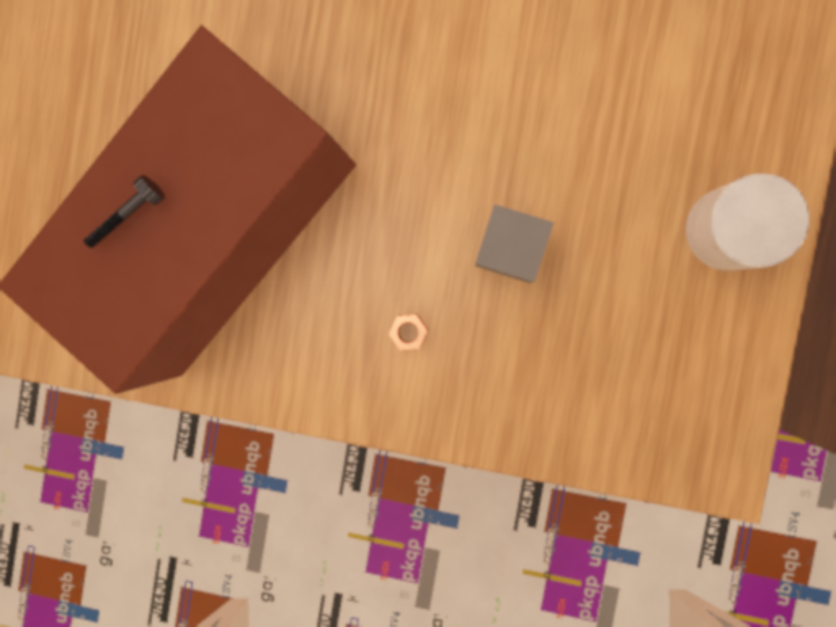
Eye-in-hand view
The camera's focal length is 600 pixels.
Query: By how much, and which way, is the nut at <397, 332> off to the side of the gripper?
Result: Left 0.02 metres
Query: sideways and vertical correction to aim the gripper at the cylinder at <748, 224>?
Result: Right 0.16 metres, up 0.12 metres
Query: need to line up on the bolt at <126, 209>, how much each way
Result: Left 0.15 metres, up 0.12 metres
